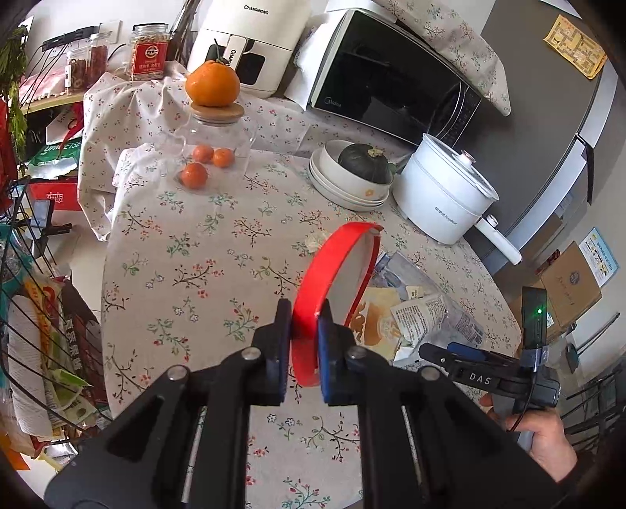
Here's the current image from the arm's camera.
camera range to the point at (432, 224): 46.5 centimeters
camera-to-point at (181, 161) distance: 33.9 centimeters
camera-nearest of the point at (434, 132) and the point at (155, 154): The point at (155, 154)
farther from viewpoint the point at (322, 332) vs the point at (291, 92): The point at (291, 92)
the point at (418, 276) depth from viewpoint: 30.7 centimeters
Distance (the point at (181, 161), the point at (432, 224)): 50.2 centimeters
dist the point at (322, 332) to the point at (434, 132): 66.7 centimeters
